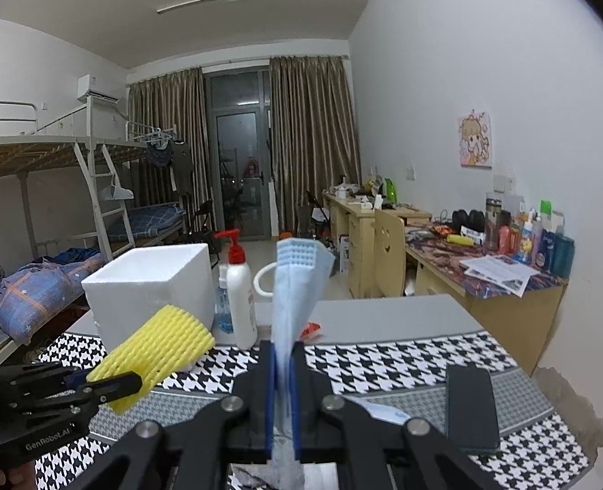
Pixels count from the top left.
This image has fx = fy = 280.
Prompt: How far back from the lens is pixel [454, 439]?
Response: 9in.

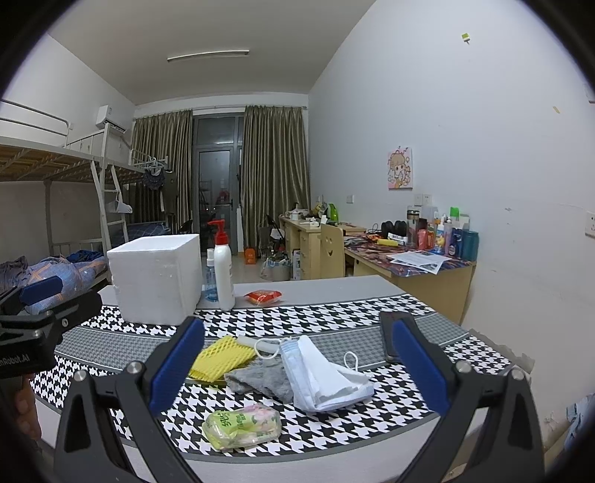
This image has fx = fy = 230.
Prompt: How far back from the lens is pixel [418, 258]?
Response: 37in.

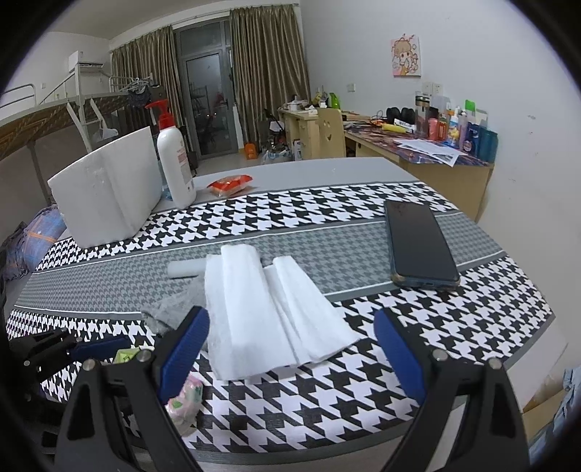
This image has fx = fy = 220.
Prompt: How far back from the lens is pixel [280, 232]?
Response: 11in.

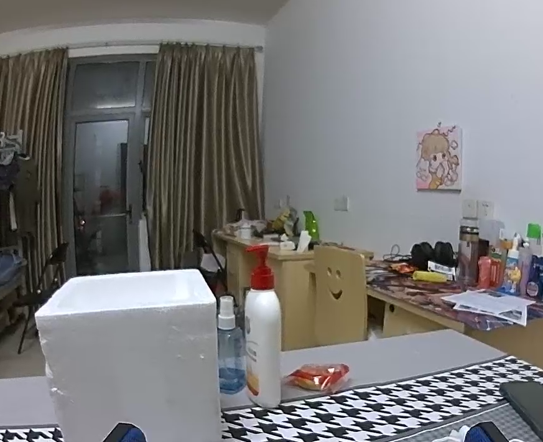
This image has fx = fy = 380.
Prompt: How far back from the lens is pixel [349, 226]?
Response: 96in.

